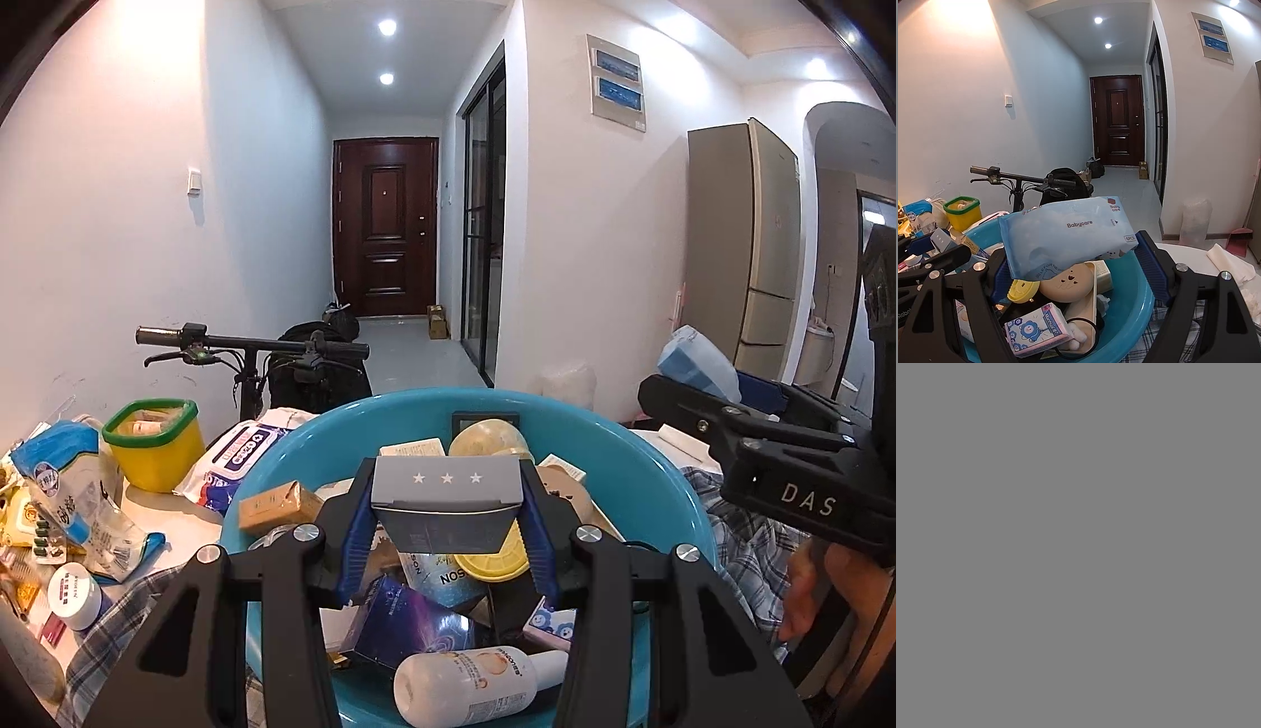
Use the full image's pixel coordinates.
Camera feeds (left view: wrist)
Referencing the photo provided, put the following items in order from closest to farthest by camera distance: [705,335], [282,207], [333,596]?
[333,596] < [705,335] < [282,207]

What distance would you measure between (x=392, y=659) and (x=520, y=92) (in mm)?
1752

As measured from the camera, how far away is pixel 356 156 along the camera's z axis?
10.457ft

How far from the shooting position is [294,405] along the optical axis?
38.84 inches

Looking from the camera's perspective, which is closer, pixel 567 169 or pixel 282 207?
pixel 567 169

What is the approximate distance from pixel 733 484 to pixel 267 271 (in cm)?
202.7

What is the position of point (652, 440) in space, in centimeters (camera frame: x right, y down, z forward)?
(31.1, 9.4, 45.1)

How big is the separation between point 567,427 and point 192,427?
1.412ft

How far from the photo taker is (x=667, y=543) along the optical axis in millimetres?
194

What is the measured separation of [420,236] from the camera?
366.7cm

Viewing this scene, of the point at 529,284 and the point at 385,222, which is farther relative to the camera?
the point at 385,222

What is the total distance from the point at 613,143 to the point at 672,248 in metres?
0.600

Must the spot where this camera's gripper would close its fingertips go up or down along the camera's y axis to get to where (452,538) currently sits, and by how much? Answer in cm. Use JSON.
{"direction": "down", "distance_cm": 2.2}

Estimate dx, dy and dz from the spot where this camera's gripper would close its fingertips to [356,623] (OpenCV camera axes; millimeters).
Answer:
(-47, 91, 8)

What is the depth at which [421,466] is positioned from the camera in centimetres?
10.3

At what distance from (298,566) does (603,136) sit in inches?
67.89

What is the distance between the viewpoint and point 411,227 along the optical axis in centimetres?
361.6

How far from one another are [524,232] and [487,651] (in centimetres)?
142.7

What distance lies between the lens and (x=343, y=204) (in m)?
3.389

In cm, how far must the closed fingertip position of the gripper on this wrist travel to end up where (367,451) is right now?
20.9

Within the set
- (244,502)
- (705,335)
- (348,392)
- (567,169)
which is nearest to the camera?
(244,502)

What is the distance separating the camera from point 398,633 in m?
0.134

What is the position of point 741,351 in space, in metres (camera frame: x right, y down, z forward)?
(1.327, -0.116, 1.132)

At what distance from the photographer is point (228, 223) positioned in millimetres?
1138

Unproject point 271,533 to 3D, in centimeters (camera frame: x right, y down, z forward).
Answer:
(-9.7, 8.6, 15.8)

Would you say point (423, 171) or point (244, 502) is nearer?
point (244, 502)

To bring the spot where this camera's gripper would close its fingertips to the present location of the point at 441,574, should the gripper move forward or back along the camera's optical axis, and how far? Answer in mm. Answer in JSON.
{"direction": "forward", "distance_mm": 55}
